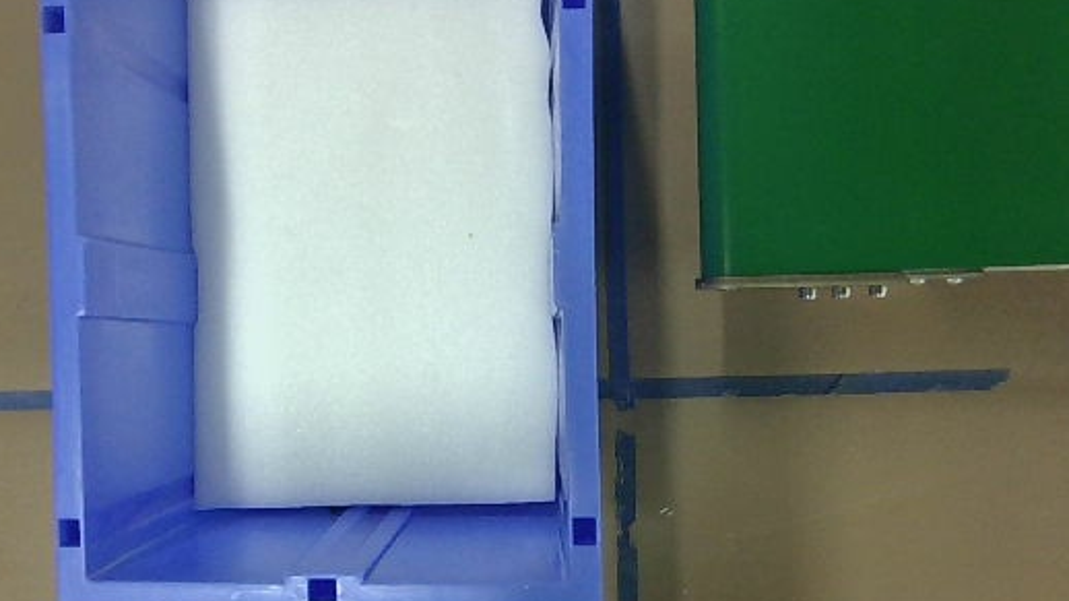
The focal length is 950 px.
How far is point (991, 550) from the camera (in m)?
0.454
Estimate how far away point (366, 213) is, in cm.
44.5
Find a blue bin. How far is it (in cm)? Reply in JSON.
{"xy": [139, 550], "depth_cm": 38.9}
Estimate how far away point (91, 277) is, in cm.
35.8
